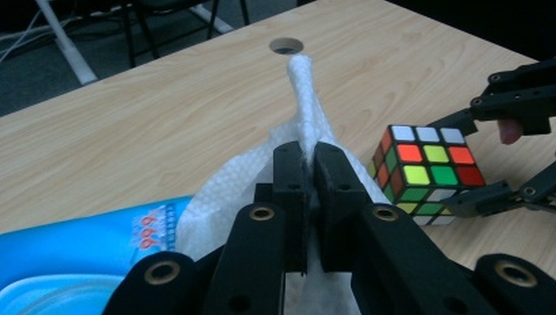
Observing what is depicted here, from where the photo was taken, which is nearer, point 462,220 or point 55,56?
point 462,220

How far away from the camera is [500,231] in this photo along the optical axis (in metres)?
0.241

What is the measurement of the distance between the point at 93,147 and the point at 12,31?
1.866m

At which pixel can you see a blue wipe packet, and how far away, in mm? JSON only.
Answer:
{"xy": [74, 245], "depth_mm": 161}

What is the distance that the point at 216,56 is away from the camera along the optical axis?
40.7 centimetres

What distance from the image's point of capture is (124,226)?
170 mm

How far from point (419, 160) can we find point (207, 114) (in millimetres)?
222

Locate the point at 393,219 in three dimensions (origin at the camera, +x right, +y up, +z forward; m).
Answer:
(0.027, -0.014, 0.068)

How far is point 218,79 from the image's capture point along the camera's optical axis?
1.218ft

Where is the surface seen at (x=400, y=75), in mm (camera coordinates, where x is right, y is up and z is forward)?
(160, 107, 384)

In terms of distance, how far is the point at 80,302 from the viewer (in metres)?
0.141

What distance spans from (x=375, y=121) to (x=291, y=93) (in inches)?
4.08

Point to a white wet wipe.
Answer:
[303,97]

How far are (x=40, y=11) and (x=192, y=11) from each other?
0.770 meters

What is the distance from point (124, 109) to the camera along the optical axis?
1.094 ft

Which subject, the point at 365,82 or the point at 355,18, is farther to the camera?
the point at 355,18

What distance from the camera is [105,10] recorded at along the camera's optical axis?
1711 millimetres

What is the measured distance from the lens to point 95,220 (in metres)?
0.171
